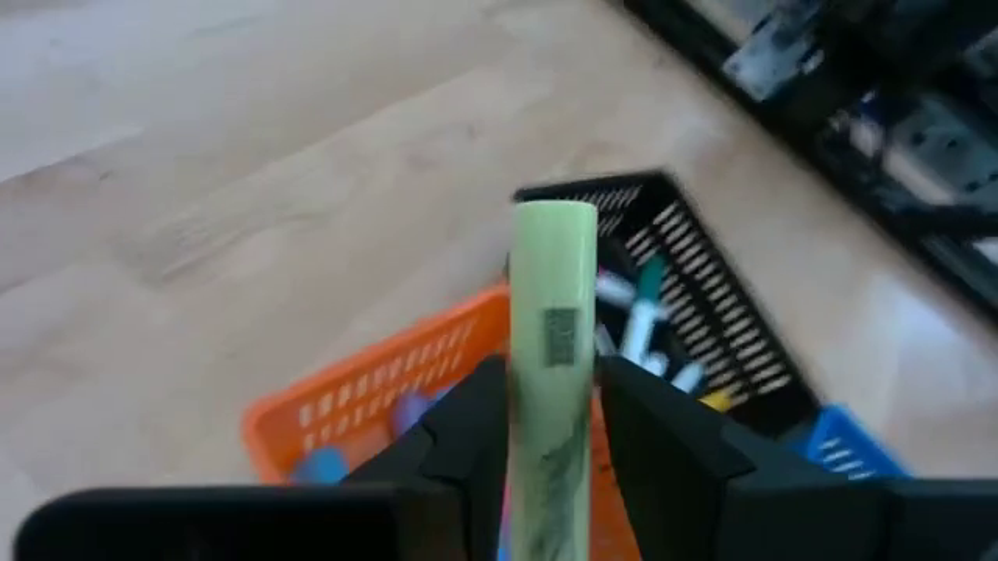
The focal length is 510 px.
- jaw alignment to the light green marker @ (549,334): Left: 0.1 centimetres; up: 1.4 centimetres.
